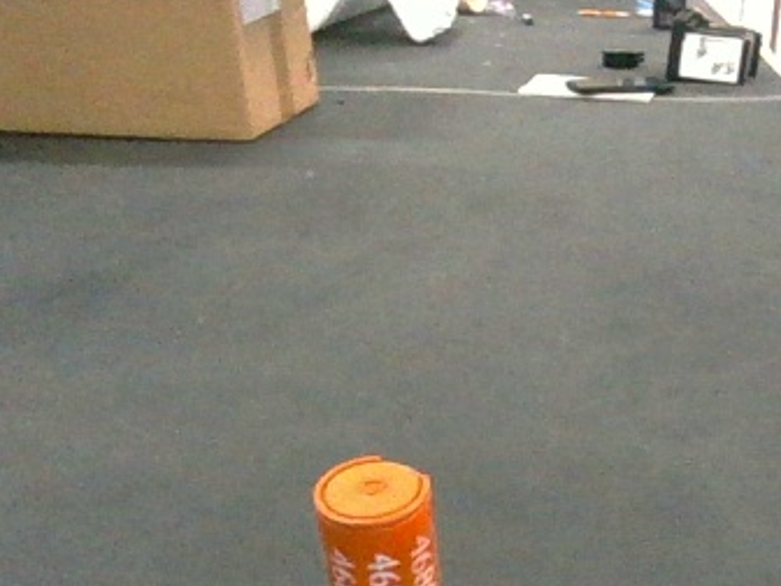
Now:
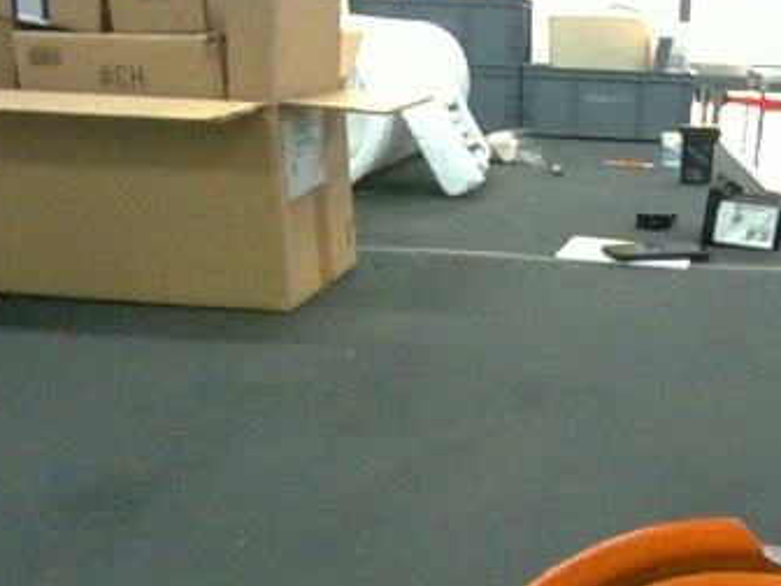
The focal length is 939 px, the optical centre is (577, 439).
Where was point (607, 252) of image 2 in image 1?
[571, 87]
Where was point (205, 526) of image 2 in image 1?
[167, 309]
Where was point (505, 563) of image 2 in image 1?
[448, 332]
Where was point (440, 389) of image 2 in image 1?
[396, 201]
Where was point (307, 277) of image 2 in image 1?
[267, 108]
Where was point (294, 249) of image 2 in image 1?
[251, 77]
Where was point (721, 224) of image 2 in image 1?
[686, 58]
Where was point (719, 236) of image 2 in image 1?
[684, 70]
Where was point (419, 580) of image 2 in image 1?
[367, 345]
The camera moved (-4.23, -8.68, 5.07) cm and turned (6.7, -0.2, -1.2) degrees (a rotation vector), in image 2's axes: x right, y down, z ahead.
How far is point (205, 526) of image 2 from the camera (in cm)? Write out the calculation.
Match in image 1: (167, 309)
Lens distortion: small
Corrected for the turn = (167, 309) rotated by (-6.7, 0.2, 1.2) degrees = (177, 411)
Parallax in y = 411 - 526 = -115 px
Pixels from centre = 411 - 439 = -28 px
Depth = (focal length * move down - pixels from centre * move ahead) / parallax = (939 * (-8.68) - (-28) * 5.07) / (-115) = (-8150.52 - (-141.96)) / (-115) = -8008.56 / (-115) = 69.6 cm
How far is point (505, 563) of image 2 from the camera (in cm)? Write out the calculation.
Match in image 1: (448, 332)
Lens distortion: small
Corrected for the turn = (448, 332) rotated by (-6.7, 0.2, 1.2) degrees = (453, 440)
Parallax in y = 440 - 563 = -123 px
Pixels from centre = 440 - 439 = 1 px
Depth = (focal length * move down - pixels from centre * move ahead) / parallax = (939 * (-8.68) - 1 * 5.07) / (-123) = (-8150.52 - 5.07) / (-123) = -8155.59 / (-123) = 66.3 cm
